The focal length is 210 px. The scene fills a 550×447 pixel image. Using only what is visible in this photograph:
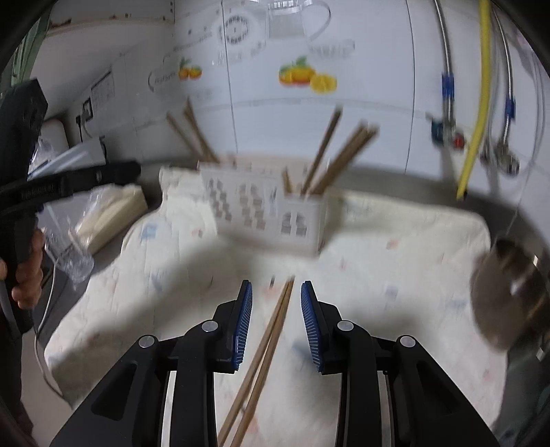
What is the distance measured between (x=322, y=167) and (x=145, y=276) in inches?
13.24

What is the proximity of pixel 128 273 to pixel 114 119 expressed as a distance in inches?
19.90

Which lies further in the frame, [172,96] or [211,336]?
[172,96]

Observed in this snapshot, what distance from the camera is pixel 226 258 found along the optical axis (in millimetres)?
340

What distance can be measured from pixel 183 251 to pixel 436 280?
1.429ft

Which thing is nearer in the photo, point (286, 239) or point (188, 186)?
point (286, 239)

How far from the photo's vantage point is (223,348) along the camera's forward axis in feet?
0.22

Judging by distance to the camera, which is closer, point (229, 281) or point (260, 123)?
point (229, 281)

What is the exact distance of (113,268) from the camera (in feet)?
1.07

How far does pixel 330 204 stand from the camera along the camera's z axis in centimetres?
36.9

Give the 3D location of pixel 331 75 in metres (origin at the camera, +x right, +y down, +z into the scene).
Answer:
(0.094, -0.258, 0.264)

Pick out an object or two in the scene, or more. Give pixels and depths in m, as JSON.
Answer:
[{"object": "cream quilted cloth", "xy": [395, 258], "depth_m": 0.307}]

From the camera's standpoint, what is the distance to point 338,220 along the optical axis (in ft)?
1.23

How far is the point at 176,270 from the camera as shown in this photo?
0.33m

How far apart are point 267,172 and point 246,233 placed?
0.12 metres

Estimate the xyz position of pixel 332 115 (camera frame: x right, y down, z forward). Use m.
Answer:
(0.099, -0.198, 0.306)

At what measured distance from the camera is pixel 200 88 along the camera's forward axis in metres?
0.34

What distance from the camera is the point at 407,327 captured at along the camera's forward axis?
0.21 meters
